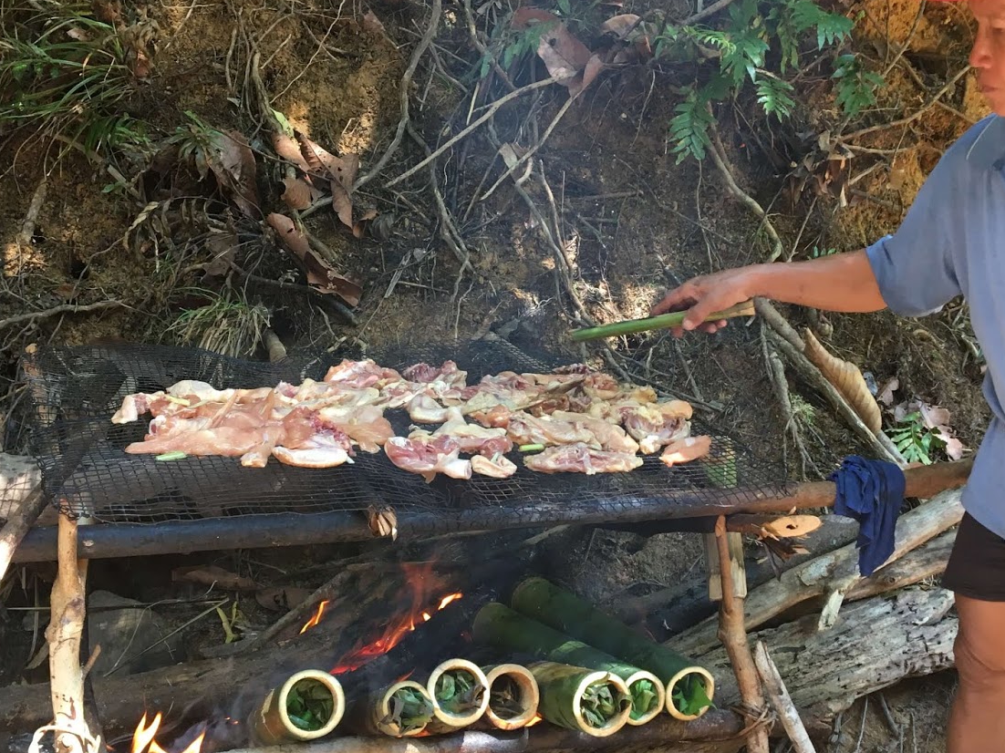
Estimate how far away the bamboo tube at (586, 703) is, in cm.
323.8
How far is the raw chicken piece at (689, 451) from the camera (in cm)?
374.4
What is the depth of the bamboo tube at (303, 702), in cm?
301.4
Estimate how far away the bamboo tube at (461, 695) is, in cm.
318.8
